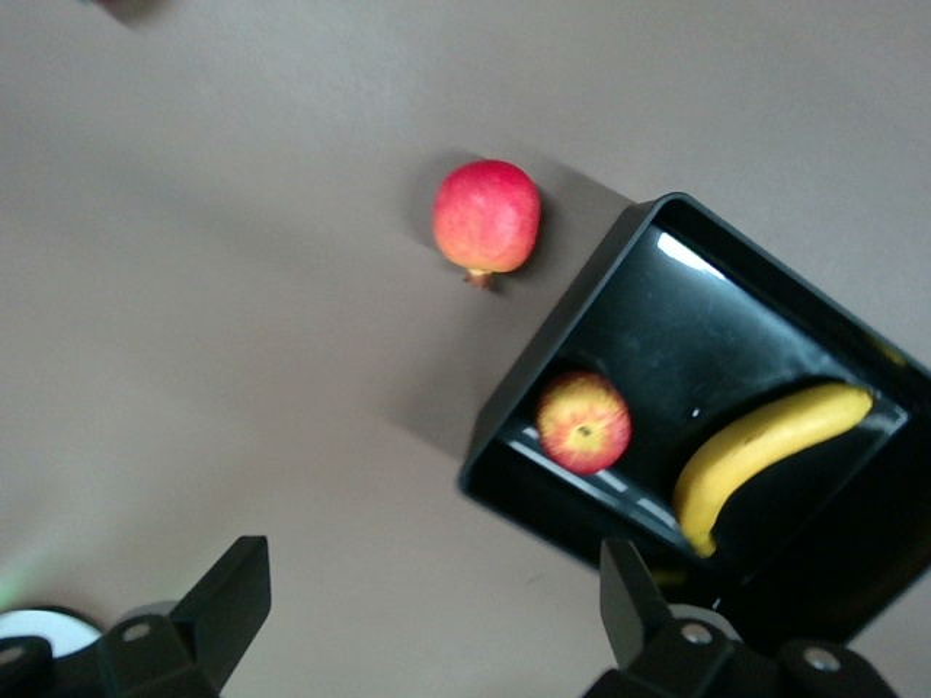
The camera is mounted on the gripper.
the apple at (584, 415) horizontal offset from tool tip - 4 inches to the right
